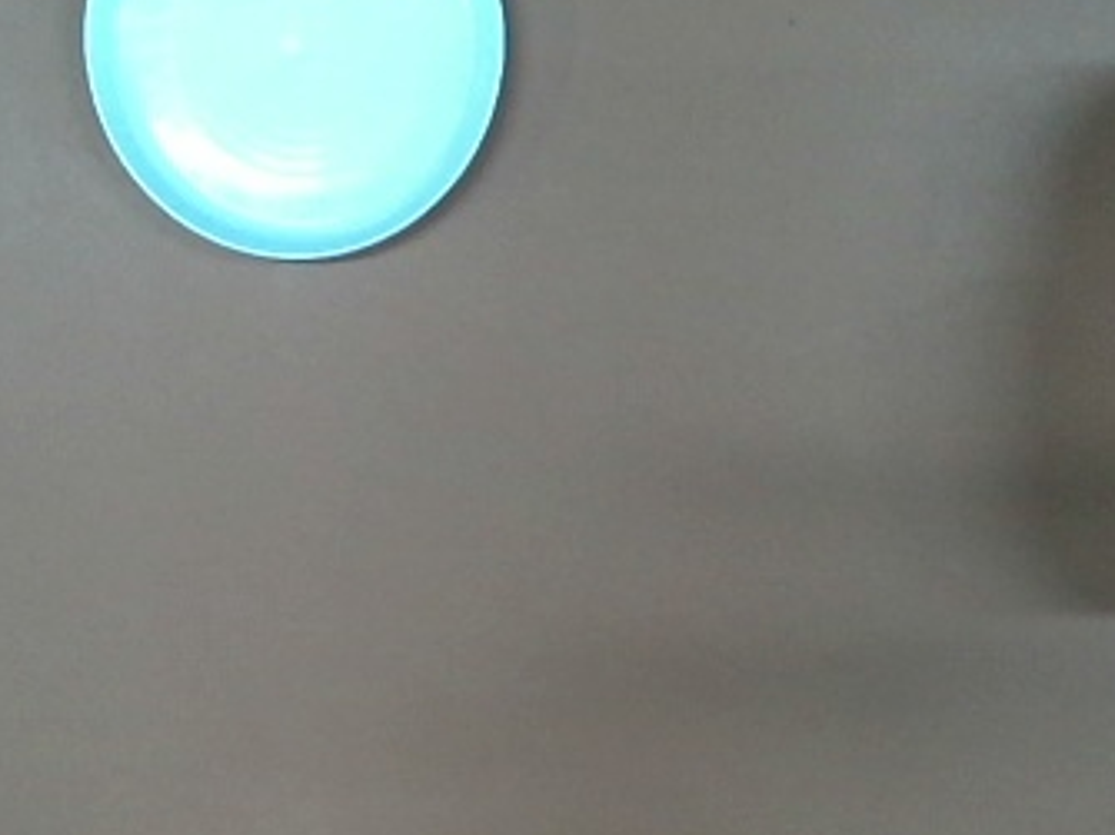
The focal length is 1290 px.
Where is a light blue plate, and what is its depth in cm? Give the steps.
Location: (294, 21)
Opposite edges: (84, 38), (504, 38)
Span in pixels = 504 - 84 = 420 px
True span ~ 18.6 cm
Distance from the camera = focal length * true span / span in pixels = 1290 * 18.6 / 420 = 57.1 cm
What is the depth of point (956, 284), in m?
0.600
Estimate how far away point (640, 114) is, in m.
0.586
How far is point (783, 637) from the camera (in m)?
0.634
